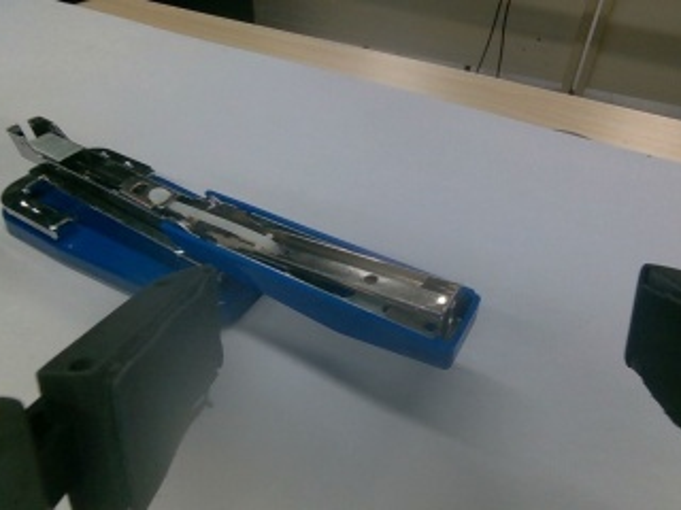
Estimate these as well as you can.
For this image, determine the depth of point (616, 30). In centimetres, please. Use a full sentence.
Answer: The range from the camera to point (616, 30) is 111.9 centimetres.
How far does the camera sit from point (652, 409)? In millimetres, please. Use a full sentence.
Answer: Point (652, 409) is at a depth of 142 millimetres.
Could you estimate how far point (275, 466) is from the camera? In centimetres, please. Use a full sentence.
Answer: Point (275, 466) has a depth from the camera of 14.0 centimetres.
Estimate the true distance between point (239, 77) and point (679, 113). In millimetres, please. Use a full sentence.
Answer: The real-world distance between point (239, 77) and point (679, 113) is approximately 1298 millimetres.
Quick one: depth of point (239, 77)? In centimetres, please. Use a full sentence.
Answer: The distance between the lens and point (239, 77) is 33.4 centimetres.
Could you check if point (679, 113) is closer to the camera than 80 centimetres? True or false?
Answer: false
